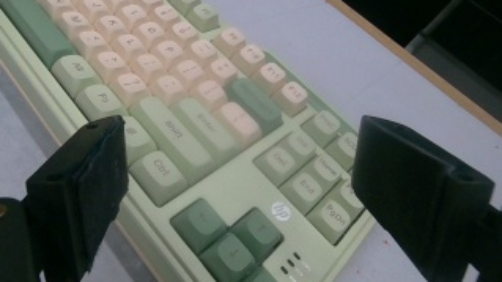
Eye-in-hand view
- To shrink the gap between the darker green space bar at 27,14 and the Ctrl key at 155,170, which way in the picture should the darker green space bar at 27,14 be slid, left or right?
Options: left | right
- right
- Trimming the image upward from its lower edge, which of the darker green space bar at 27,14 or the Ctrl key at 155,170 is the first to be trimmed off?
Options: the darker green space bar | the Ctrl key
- the Ctrl key
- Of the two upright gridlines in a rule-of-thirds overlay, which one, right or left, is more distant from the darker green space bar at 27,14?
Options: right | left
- right
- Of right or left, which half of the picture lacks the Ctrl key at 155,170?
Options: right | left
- right
